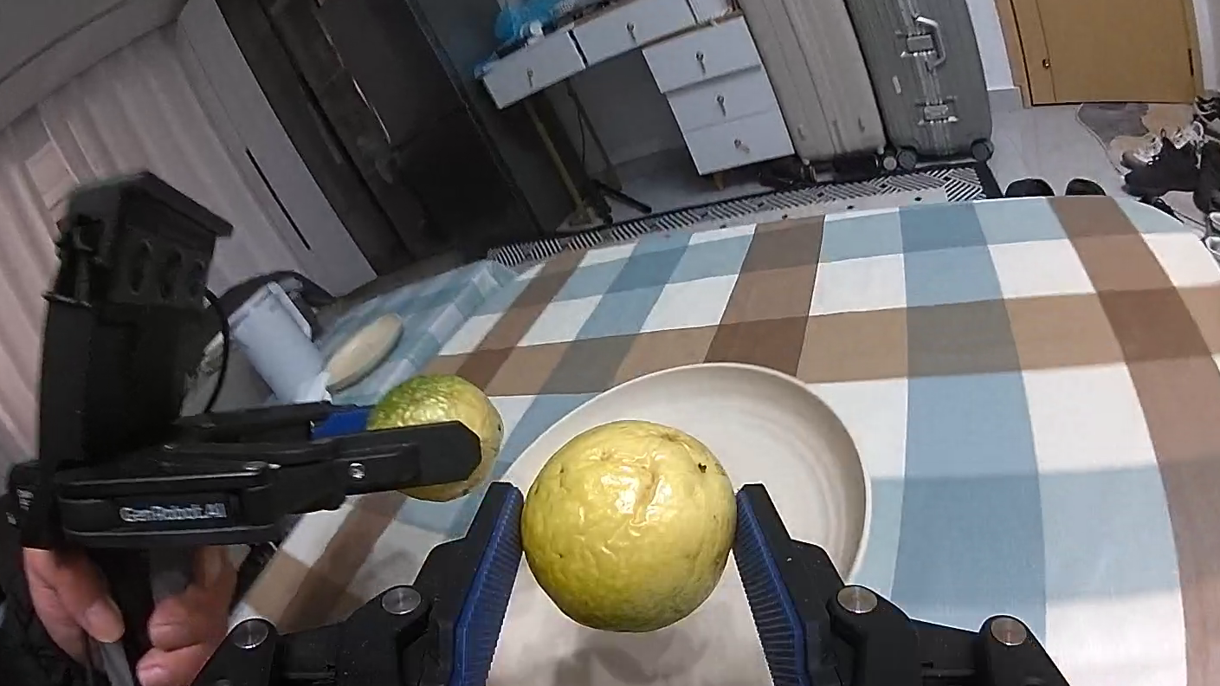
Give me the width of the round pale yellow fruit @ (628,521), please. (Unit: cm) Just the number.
4.5
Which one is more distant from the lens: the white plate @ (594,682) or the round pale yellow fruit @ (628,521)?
white plate
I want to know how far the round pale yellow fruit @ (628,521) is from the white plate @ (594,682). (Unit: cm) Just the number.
14.2
